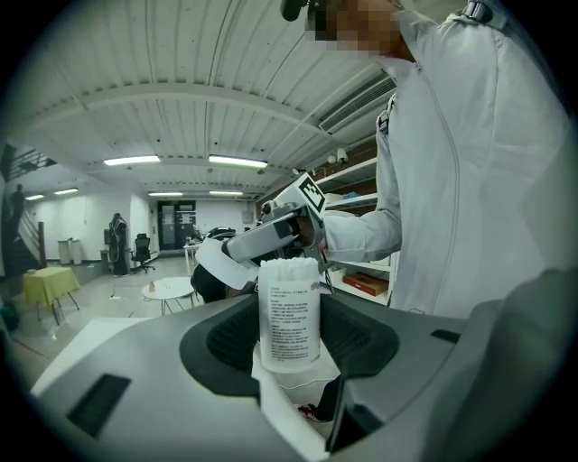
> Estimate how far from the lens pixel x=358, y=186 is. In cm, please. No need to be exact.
It's 240 cm away.
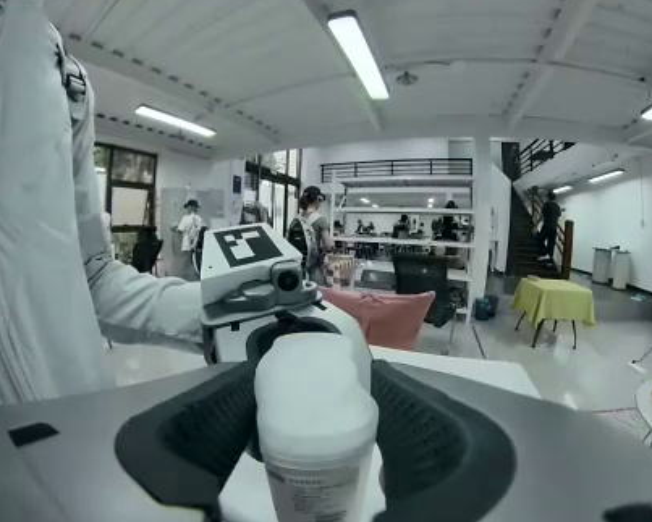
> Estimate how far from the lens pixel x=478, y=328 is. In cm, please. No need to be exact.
It's 298 cm away.
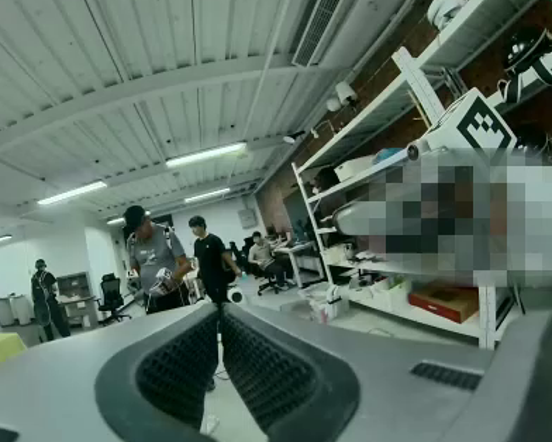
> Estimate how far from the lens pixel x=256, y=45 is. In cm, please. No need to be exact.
It's 182 cm away.
